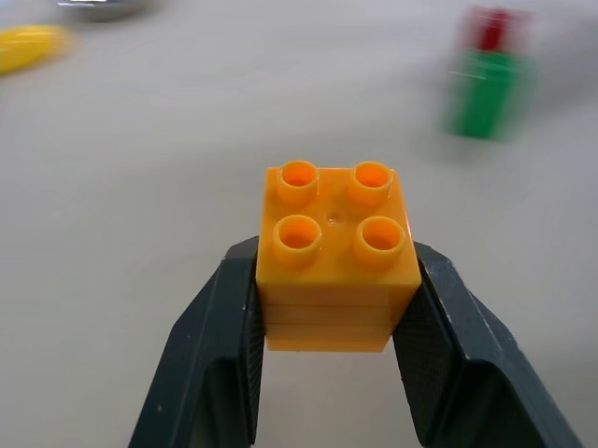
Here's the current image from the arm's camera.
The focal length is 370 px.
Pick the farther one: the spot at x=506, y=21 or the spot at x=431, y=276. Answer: the spot at x=506, y=21
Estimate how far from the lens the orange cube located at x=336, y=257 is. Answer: 76 millimeters
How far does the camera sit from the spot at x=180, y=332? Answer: 64 millimeters
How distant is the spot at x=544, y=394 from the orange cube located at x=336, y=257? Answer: 41 millimeters
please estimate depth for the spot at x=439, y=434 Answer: 67 millimeters
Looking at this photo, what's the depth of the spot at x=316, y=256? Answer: 75 millimeters
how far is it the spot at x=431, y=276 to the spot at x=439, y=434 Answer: 29 millimeters
